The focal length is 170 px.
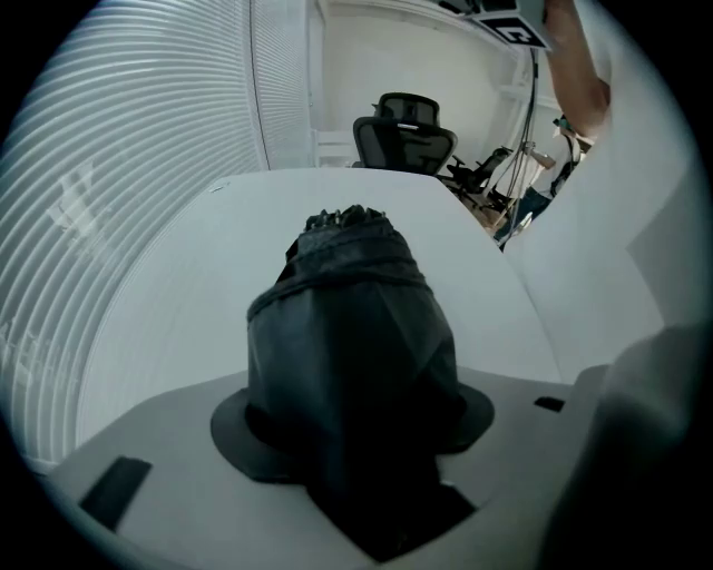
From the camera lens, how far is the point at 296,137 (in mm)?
897

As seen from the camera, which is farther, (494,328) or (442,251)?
(442,251)

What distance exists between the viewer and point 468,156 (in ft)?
7.29

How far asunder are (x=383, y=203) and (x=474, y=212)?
2.80 meters

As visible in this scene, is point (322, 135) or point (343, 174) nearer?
point (343, 174)

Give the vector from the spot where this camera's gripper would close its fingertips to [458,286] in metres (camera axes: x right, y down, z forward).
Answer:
(0.097, -0.051, 0.048)

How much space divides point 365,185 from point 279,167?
0.83 metres

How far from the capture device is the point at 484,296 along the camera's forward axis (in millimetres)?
152

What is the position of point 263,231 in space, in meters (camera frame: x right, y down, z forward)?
(-0.126, -0.072, 0.204)

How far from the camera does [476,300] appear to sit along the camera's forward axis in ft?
0.49

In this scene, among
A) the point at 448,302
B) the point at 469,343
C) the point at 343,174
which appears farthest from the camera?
the point at 343,174

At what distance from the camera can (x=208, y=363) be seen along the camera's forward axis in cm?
10.1

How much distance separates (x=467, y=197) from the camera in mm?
2308

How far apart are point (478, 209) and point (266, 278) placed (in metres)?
3.17

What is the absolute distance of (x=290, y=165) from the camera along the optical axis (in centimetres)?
92.1

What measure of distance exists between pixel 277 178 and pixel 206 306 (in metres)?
0.33

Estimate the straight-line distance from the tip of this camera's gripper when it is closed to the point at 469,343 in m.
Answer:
0.09

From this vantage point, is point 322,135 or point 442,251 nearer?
point 442,251

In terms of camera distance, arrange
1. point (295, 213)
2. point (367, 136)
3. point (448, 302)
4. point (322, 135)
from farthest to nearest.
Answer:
point (322, 135) → point (367, 136) → point (295, 213) → point (448, 302)

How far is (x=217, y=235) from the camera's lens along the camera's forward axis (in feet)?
0.67

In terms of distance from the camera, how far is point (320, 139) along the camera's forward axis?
1.42m

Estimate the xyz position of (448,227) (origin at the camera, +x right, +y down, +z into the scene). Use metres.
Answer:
(0.136, -0.084, 0.225)

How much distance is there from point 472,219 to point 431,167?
765mm

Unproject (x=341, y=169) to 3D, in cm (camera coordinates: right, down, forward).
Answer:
(-3.7, -27.3, 35.4)

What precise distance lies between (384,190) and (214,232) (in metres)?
0.30

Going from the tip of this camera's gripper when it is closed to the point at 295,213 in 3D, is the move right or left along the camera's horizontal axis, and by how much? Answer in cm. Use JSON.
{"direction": "left", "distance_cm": 9.9}
